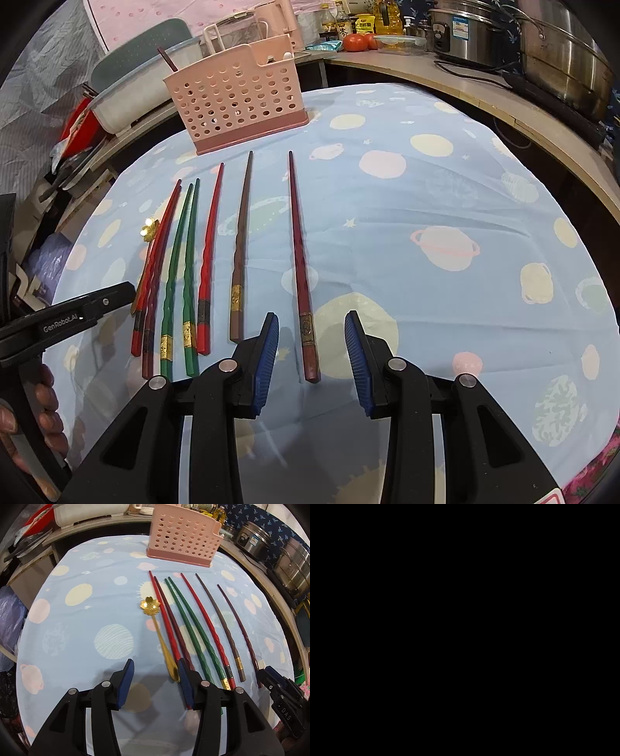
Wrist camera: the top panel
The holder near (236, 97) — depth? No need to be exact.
26 centimeters
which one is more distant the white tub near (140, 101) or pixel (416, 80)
the white tub near (140, 101)
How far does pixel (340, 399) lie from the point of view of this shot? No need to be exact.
11 centimeters
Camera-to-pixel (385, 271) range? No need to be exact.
15 centimeters
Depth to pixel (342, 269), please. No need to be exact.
16 centimeters
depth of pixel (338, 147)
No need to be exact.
25 centimeters
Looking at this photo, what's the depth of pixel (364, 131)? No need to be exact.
26 centimeters
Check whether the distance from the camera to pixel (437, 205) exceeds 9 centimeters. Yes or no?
yes
